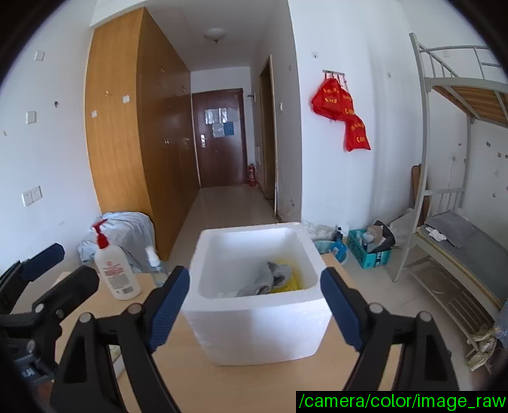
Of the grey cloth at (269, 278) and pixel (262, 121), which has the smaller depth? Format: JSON {"value": "grey cloth at (269, 278)"}
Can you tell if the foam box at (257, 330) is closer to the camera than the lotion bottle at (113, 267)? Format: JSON {"value": true}
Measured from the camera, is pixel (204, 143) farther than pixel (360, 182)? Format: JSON {"value": true}
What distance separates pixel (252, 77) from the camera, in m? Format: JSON {"value_m": 2.98}
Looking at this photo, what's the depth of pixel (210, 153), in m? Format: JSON {"value_m": 3.75}
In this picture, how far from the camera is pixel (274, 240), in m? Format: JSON {"value_m": 0.33}
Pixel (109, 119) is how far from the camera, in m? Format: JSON {"value_m": 1.14}
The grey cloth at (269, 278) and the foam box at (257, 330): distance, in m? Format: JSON {"value_m": 0.11}
